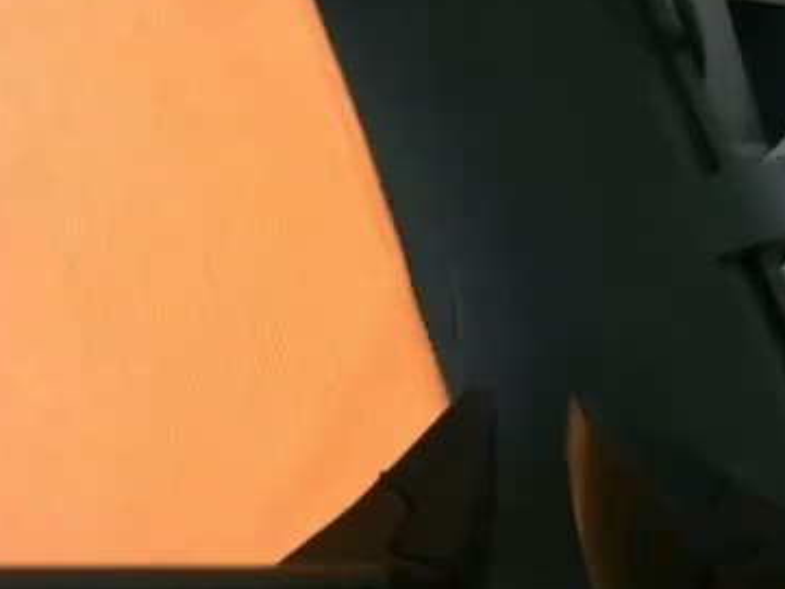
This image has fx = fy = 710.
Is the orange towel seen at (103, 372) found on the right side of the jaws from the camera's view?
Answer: nope
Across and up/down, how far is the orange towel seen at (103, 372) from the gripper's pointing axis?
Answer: 117 mm left, 33 mm down
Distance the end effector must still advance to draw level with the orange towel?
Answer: 88 mm
